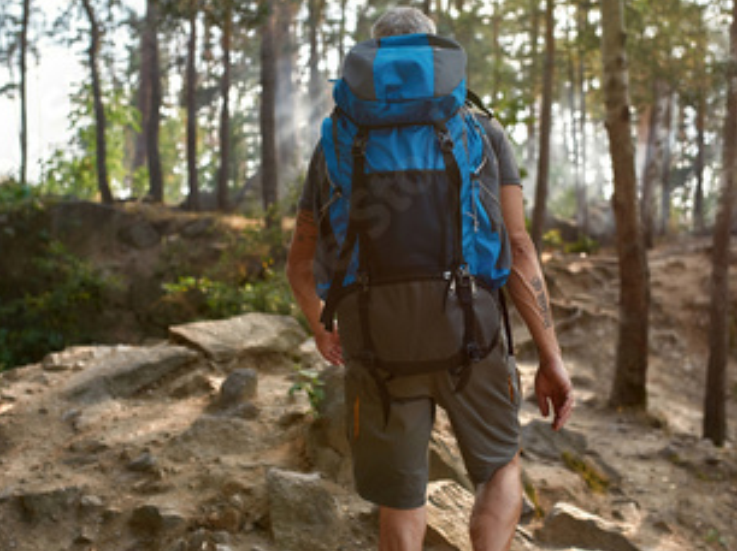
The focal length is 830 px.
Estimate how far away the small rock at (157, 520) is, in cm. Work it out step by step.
Edges: (131, 511), (185, 525)
Real size ≈ 31.4 cm
Size in pixels = sqrt((185 - 131)^2 + (525 - 511)^2) = 56 px
Depth = focal length * real size / size in pixels = 830 * 31.4 / 56 = 465.4 cm
